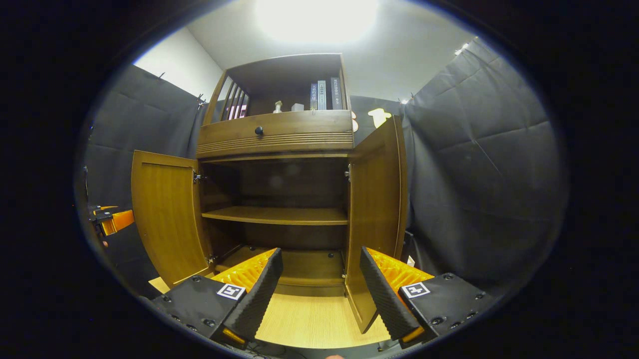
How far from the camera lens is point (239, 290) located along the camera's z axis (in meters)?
0.06

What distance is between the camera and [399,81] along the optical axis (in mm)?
1127

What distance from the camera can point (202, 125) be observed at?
473 millimetres

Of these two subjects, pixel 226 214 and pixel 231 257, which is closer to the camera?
pixel 226 214

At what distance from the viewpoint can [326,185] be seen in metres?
0.82

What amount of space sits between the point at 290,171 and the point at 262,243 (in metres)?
0.52

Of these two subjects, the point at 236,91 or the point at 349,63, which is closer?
the point at 236,91

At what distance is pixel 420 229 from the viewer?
912mm

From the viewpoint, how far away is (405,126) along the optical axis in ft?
3.62

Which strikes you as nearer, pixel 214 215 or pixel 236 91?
pixel 214 215

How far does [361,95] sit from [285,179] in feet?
3.58

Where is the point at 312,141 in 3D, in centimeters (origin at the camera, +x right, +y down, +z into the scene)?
(-2.5, -14.1, 45.5)

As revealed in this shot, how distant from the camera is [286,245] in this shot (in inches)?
34.06

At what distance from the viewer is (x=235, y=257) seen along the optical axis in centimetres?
65.2

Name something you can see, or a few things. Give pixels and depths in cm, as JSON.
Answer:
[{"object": "shoe cabinet", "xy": [277, 134], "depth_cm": 46.2}]

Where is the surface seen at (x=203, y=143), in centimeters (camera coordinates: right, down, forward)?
(-44.1, -17.0, 46.7)

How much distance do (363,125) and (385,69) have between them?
84.6 centimetres

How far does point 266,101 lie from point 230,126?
19.27 inches
